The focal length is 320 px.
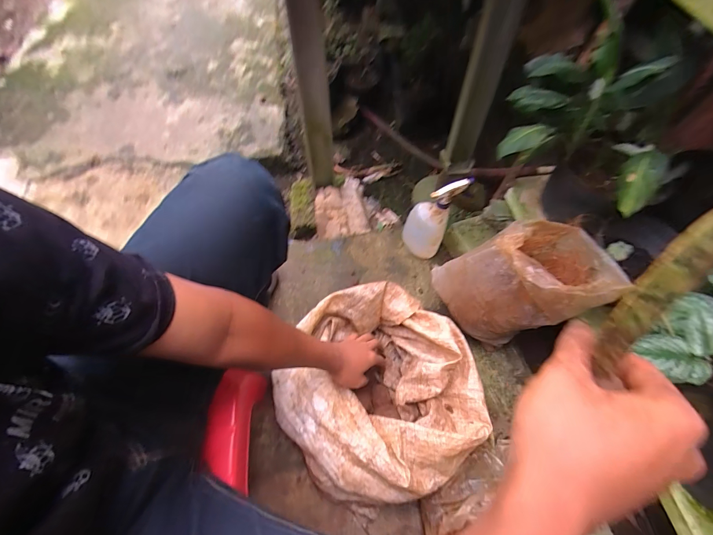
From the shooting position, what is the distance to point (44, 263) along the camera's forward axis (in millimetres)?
226

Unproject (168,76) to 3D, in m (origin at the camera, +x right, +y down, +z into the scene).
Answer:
(-0.716, -0.728, 1.227)

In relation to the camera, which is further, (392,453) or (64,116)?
(64,116)

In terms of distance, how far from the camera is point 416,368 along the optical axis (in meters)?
0.640

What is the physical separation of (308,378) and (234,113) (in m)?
0.968

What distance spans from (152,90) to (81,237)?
1296 millimetres

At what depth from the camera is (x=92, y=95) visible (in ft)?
3.738

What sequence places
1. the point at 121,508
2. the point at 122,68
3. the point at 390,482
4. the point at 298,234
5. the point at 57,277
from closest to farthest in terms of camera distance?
the point at 57,277 < the point at 121,508 < the point at 390,482 < the point at 298,234 < the point at 122,68

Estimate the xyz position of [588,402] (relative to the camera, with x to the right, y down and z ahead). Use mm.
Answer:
(135, 78, 187)

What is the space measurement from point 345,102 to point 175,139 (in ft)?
2.033

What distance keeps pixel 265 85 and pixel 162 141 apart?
16.61 inches

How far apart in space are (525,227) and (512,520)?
0.552 m

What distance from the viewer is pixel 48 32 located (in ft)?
4.647

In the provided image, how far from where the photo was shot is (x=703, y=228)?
0.151 meters

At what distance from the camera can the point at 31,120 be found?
1171 mm

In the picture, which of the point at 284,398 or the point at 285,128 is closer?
the point at 284,398

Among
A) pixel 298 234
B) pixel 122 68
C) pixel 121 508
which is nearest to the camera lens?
pixel 121 508

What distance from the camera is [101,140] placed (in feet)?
3.530

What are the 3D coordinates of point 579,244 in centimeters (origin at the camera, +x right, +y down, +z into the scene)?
(42.6, -4.4, 61.6)

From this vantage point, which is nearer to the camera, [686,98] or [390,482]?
[390,482]

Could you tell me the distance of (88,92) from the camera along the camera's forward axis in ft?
3.758

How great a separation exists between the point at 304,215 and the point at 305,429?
59.6 cm

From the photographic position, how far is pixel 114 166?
3.434 ft
